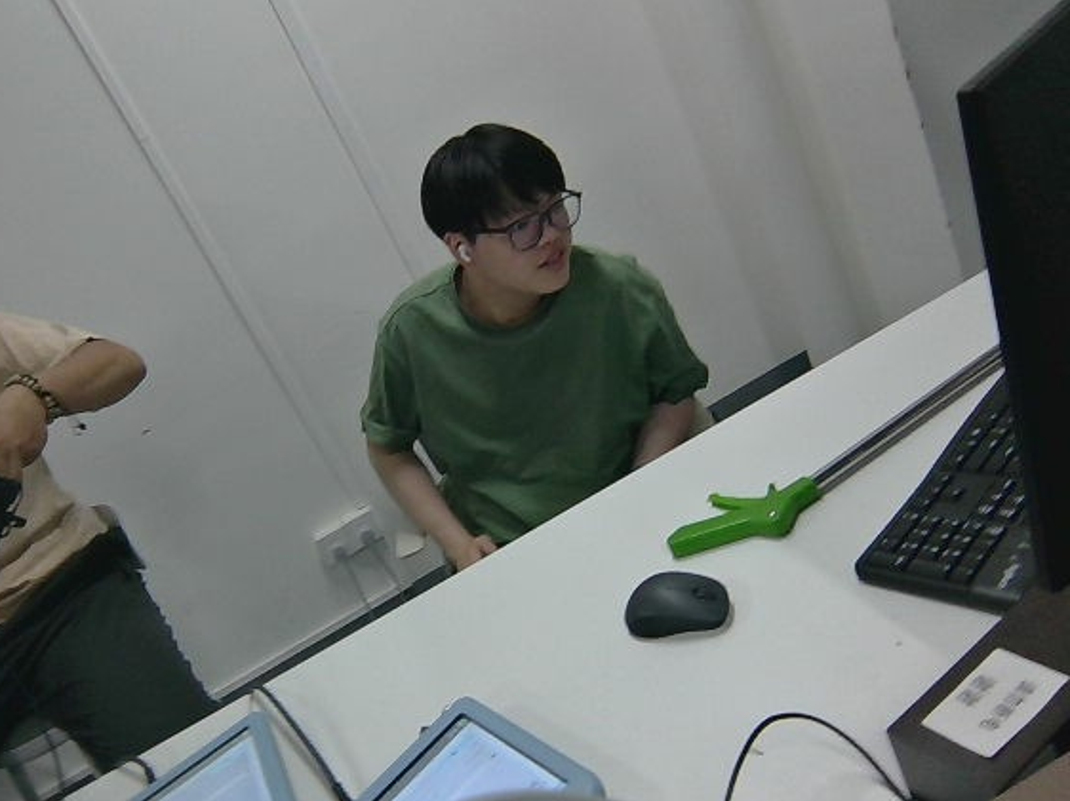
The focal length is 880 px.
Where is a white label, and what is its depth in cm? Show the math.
Pixel: (1004, 693)
Opposite edges: (970, 674), (1021, 725)
Span in pixels = sqrt((1021 - 970)^2 + (725 - 674)^2) = 72 px
True span: about 4.5 cm
Depth = focal length * true span / span in pixels = 880 * 4.5 / 72 = 55.0 cm
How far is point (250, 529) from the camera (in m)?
2.320
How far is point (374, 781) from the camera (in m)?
0.819
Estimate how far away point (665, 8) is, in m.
2.140
